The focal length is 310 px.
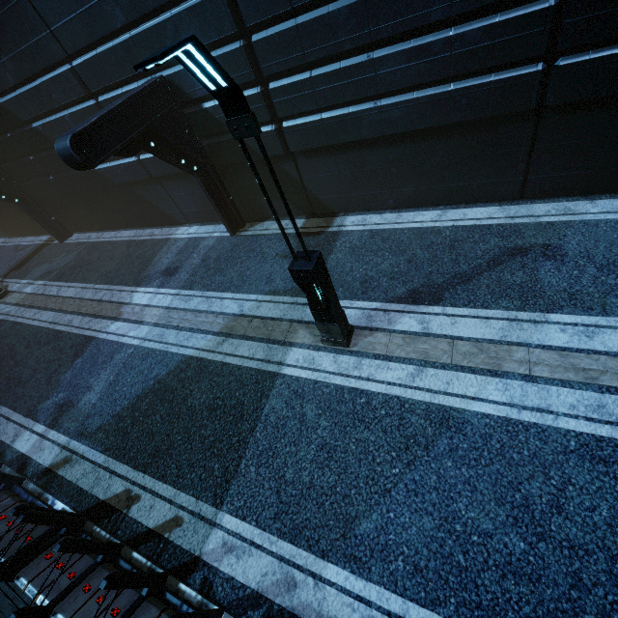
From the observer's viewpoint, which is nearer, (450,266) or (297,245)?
(450,266)

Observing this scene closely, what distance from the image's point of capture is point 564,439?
4676 mm

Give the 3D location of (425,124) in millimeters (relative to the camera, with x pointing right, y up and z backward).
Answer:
(2714, 4313, -7207)

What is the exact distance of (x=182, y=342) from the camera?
878 centimetres

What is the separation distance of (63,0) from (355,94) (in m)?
7.98

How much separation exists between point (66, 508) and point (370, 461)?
657 cm

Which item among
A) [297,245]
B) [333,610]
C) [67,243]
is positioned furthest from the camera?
[67,243]

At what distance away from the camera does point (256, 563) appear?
493 cm

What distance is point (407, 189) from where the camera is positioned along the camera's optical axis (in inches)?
348

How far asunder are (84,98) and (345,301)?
1088 cm

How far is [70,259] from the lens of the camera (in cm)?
1527

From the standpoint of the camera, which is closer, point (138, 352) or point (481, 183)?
point (481, 183)

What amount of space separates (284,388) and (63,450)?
591 cm

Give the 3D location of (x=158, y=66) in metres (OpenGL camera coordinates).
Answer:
(-4.02, 6.50, -8.27)

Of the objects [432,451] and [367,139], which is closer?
[432,451]

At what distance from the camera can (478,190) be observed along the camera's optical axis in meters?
8.21

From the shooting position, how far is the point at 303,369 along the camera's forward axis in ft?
22.8

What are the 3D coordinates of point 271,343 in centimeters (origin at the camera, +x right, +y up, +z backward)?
(-93, -86, -775)

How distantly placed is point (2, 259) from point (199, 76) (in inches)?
914

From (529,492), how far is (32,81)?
1741cm

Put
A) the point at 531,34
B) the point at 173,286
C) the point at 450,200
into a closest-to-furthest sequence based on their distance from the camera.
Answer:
the point at 531,34 → the point at 450,200 → the point at 173,286

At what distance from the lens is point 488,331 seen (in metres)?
6.14

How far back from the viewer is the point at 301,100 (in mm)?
7715
